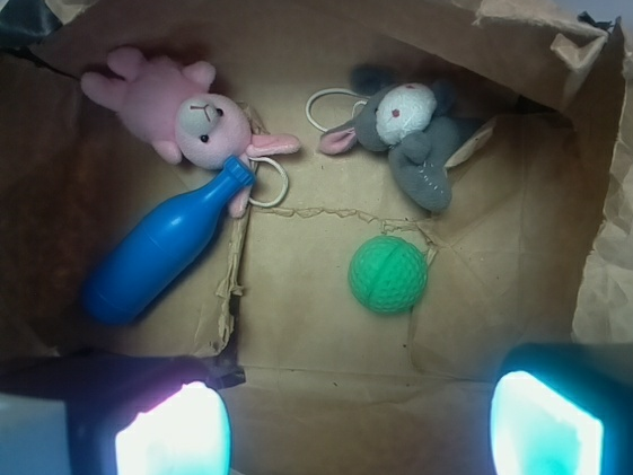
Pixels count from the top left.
The camera is separated from the blue bottle by 17.7 cm.
For the blue bottle, the width is 3.1 cm.
The longest measurement of the blue bottle is around 10.7 cm.
